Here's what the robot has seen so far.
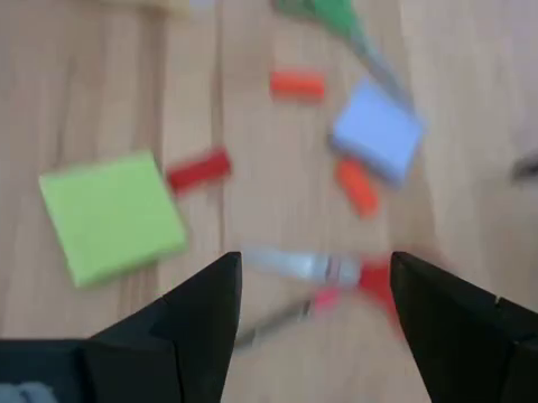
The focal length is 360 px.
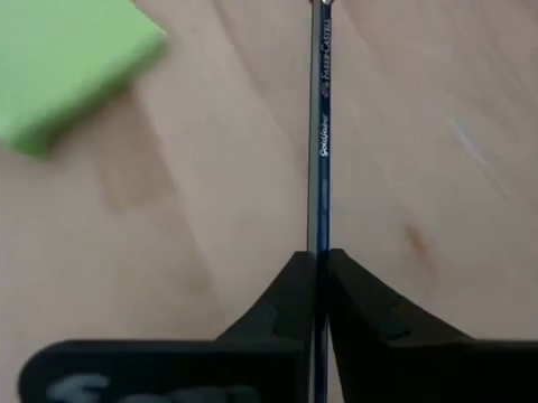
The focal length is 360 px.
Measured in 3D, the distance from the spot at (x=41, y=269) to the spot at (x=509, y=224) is 17.3 centimeters.
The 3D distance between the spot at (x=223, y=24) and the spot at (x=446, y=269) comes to 13.3 centimeters.
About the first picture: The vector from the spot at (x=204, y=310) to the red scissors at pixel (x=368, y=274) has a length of 23.7 centimeters.
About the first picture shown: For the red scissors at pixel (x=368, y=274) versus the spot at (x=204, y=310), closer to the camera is the spot at (x=204, y=310).
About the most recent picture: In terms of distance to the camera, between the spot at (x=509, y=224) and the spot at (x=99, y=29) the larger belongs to the spot at (x=99, y=29).
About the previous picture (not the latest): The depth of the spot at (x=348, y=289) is 28.6 centimeters.
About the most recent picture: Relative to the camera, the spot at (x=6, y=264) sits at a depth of 14.0 centimeters.
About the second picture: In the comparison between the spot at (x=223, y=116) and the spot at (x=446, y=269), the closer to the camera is the spot at (x=446, y=269).
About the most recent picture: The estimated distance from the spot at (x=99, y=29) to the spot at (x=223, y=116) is 6.4 centimeters.
